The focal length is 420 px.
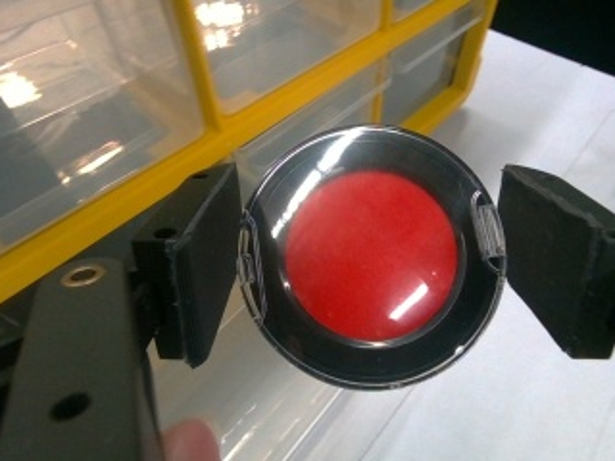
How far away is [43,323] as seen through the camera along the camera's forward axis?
0.211ft

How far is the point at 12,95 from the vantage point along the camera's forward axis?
13.5cm

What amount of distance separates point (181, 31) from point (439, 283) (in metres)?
0.132

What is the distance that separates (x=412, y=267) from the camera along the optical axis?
8.9cm

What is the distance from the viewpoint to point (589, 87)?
409 mm

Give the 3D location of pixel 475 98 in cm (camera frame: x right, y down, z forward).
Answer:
(16.7, -13.0, 39.9)

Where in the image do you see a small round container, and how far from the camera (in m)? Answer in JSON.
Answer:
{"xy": [371, 256], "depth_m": 0.090}

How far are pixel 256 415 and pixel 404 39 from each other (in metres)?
0.234

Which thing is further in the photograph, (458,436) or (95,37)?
(458,436)

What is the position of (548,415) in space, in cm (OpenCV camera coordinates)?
(13.5, 10.4, 22.1)

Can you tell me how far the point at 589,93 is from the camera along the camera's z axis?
0.403m

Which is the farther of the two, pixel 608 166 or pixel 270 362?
pixel 608 166

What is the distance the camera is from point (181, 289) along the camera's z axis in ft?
0.259

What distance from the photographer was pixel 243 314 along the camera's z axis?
26.8 centimetres

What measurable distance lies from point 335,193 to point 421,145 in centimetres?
2.3

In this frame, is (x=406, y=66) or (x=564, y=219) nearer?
(x=564, y=219)

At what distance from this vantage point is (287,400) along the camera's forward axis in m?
0.234

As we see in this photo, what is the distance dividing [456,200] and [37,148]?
0.446 ft
